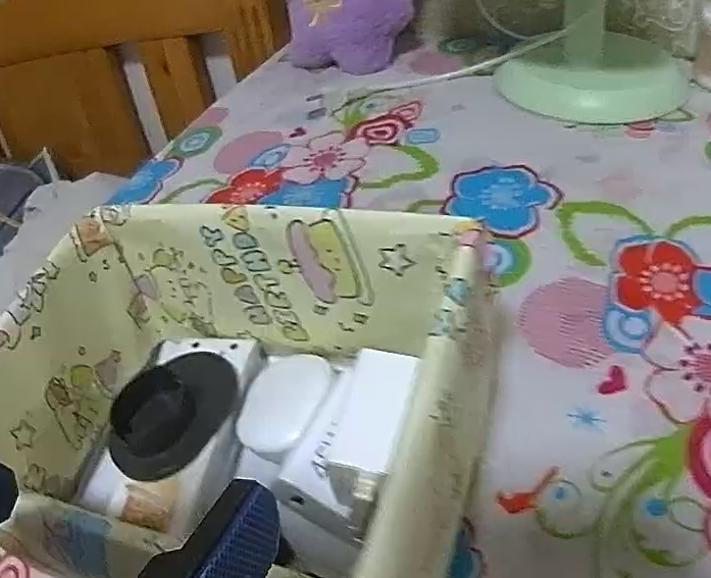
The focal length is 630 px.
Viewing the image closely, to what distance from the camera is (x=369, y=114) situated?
1.732ft

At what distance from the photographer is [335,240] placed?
25.8 centimetres

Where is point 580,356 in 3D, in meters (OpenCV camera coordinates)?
(0.111, 0.033, 0.297)

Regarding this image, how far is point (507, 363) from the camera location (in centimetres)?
30.3

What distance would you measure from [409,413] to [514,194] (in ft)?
0.87

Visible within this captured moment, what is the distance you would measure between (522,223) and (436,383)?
8.82 inches

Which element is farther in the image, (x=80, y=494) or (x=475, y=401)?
(x=80, y=494)

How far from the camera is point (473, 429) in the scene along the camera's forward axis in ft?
0.78

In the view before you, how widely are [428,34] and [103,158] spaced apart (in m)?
0.60

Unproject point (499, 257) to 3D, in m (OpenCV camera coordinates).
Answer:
(0.084, -0.019, 0.363)

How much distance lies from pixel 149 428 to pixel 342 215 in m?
0.13

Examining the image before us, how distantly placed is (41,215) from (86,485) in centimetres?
50.0

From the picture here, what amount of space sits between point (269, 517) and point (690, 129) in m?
0.46

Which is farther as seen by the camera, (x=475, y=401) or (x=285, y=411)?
(x=285, y=411)

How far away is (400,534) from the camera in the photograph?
15.2 centimetres

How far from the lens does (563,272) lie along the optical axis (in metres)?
0.34

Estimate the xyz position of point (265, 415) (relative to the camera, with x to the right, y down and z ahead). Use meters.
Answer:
(-0.041, 0.055, 0.277)

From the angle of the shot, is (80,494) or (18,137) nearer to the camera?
(80,494)

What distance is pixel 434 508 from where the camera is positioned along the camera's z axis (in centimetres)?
18.2

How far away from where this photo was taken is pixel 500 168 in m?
0.43

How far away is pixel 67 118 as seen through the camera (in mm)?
944

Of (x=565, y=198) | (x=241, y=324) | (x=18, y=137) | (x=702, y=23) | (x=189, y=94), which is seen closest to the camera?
(x=241, y=324)

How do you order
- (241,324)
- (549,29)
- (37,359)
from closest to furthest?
(37,359) → (241,324) → (549,29)
